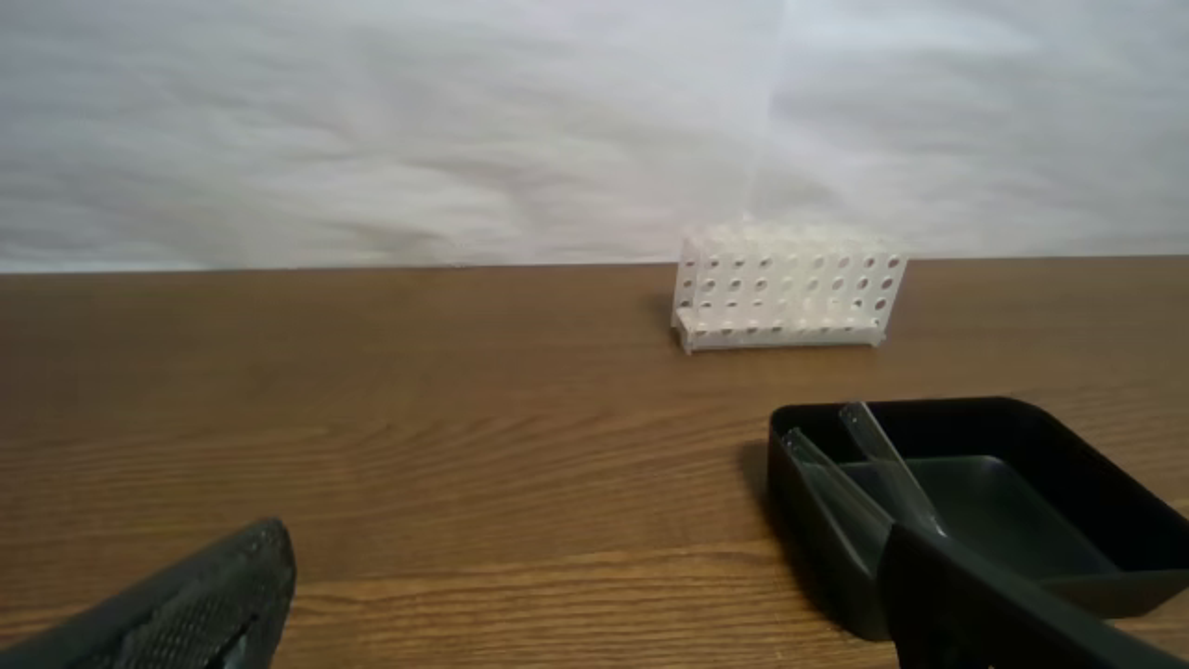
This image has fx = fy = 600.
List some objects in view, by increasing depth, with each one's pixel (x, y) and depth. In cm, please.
1. clear plastic tube: [909, 504]; 35.2 cm
2. black plastic tray: [1004, 476]; 37.9 cm

